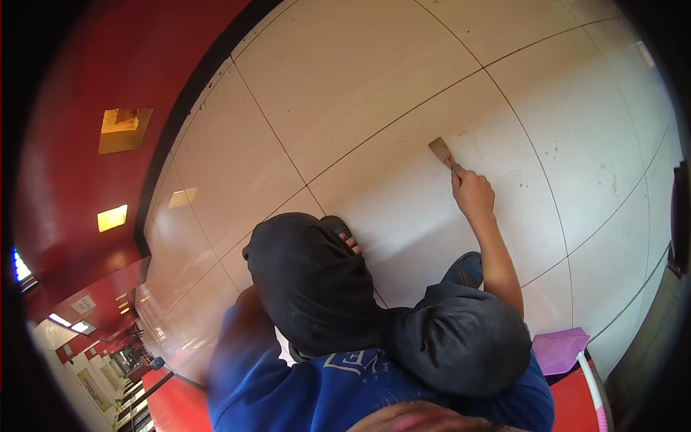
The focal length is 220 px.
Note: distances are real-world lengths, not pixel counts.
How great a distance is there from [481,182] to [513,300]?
0.785 feet

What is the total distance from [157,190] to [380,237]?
52.82 inches

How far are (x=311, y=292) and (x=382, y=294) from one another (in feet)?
1.474

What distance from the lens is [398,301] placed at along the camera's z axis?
0.625 meters

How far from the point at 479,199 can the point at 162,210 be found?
5.232ft

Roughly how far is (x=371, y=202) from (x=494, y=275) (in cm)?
35.5

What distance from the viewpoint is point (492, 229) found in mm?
351

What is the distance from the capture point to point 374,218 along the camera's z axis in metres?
0.585

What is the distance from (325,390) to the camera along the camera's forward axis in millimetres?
187

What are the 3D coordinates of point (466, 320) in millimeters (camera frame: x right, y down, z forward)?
(128, 117, 204)

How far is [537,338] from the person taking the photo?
0.513m

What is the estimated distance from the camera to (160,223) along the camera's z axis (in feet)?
3.518

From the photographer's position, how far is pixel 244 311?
31.5 cm

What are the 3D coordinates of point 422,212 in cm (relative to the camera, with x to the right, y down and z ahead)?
(17.7, -1.1, 54.5)

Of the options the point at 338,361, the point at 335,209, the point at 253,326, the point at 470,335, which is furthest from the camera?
the point at 335,209

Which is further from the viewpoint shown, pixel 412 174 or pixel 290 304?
pixel 412 174

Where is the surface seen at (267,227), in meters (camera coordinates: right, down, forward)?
(-0.106, 0.013, 0.261)

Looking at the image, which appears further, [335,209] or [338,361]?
[335,209]

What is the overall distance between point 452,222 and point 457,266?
122mm

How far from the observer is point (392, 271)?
0.604m

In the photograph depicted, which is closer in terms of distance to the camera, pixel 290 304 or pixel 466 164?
pixel 290 304

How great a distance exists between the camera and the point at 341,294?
0.274 meters

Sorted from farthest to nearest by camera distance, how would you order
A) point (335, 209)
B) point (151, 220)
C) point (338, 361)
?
point (151, 220)
point (335, 209)
point (338, 361)
